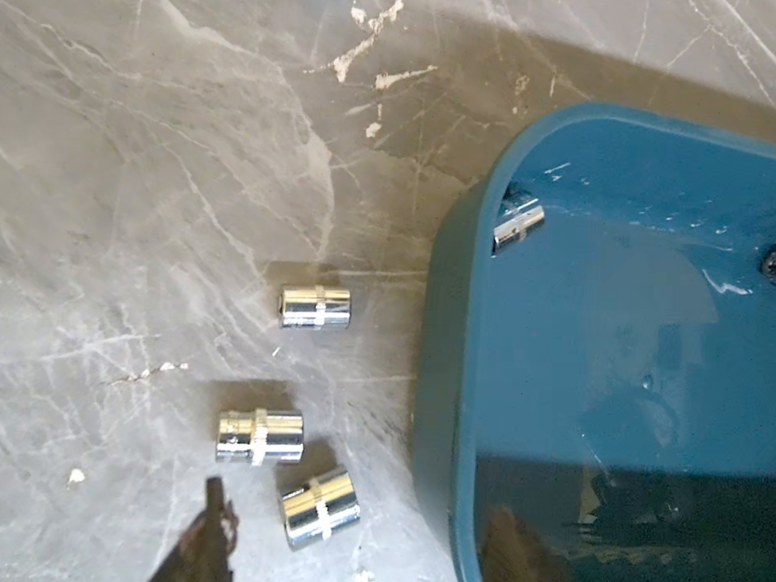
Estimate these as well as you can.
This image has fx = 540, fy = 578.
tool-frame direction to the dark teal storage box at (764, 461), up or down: down
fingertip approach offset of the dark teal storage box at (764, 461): 0.115 metres
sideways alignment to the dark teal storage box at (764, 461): right 0.192 metres
